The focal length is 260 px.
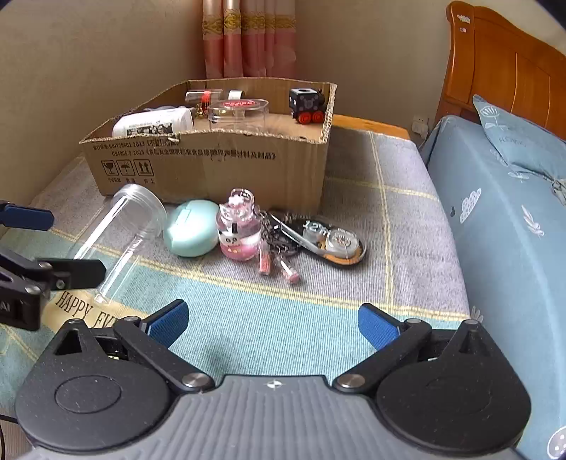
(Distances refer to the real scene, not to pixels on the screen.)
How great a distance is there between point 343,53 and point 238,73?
0.729 m

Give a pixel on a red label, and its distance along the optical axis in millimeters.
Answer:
(238, 104), 297 millimeters

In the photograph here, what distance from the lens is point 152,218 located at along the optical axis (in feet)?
0.673

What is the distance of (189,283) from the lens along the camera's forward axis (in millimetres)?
192

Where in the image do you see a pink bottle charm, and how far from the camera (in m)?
(239, 226), 0.183 m

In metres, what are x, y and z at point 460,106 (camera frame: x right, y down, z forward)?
(0.842, -0.617, 0.845)

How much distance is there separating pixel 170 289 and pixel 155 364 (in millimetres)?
134

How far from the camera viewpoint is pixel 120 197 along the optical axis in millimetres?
192

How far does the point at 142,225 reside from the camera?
0.683ft

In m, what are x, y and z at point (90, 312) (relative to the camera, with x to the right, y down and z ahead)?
(-0.147, 0.056, 0.169)

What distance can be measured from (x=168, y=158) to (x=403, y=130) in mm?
403

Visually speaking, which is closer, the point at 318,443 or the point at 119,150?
the point at 318,443

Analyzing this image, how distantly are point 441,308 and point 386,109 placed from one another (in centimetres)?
132.3

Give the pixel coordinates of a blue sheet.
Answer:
[502,226]

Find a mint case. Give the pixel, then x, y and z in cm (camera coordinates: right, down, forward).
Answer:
(191,232), at (-6.4, -0.8, 19.9)

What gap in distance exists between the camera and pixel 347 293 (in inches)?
7.30

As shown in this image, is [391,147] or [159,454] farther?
[391,147]

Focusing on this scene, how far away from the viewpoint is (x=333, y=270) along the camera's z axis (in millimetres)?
200

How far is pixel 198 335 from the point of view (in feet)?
0.538

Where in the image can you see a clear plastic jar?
[117,237]

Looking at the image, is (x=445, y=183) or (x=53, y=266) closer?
(x=53, y=266)

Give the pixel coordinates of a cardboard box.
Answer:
(212, 166)

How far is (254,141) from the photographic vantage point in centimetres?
18.5
